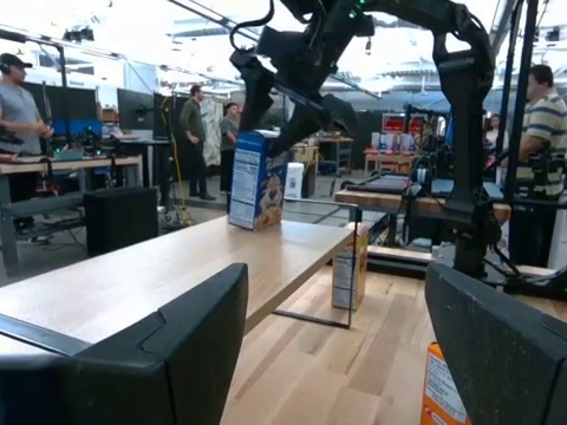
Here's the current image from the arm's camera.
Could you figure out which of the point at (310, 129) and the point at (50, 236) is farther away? the point at (50, 236)
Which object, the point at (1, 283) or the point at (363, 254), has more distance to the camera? the point at (1, 283)
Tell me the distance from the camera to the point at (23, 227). 11.1 ft
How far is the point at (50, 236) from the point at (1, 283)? 3.9 ft
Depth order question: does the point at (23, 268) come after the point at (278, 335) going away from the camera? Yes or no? yes
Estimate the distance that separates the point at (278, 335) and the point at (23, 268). 10.8 ft
